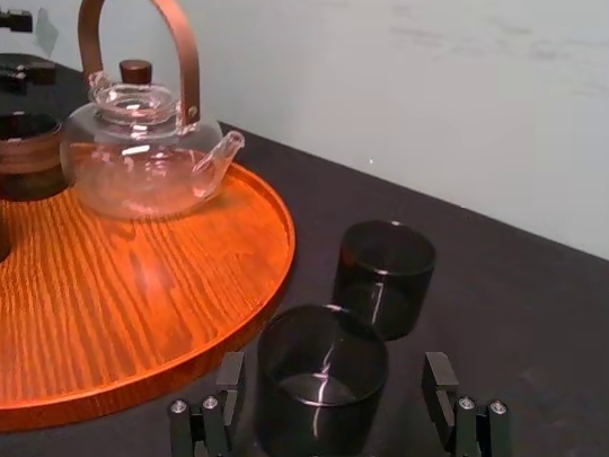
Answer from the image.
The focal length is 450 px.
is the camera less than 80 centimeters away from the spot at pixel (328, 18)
yep
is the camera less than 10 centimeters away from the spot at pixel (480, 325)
nope
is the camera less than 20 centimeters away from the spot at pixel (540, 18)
nope
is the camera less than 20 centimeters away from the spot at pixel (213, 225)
nope
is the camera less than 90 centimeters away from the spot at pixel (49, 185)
yep
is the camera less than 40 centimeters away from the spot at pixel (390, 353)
yep
